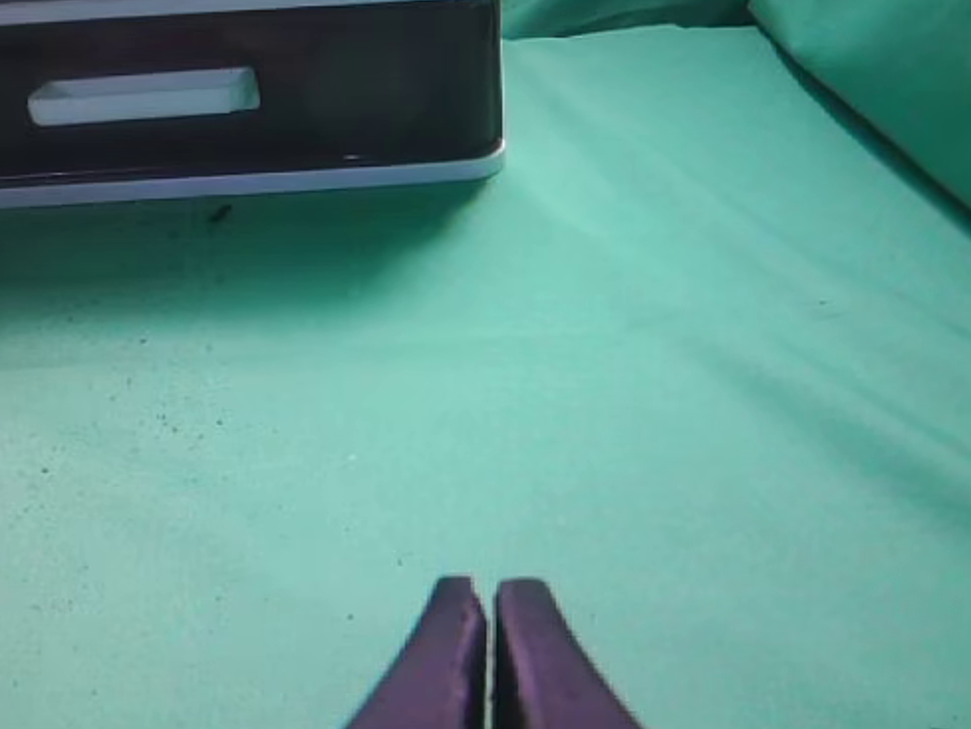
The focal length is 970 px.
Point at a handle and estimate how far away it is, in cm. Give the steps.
Location: (193, 92)
Edges: (28, 105), (256, 89)
Span in pixels = sqrt((256 - 28)^2 + (105 - 89)^2) = 229 px
True span ≈ 10.0 cm
Distance = focal length * true span / span in pixels = 970 * 10.0 / 229 = 42.4 cm
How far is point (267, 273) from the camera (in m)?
0.434
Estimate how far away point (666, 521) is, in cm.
30.3
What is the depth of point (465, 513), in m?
0.311
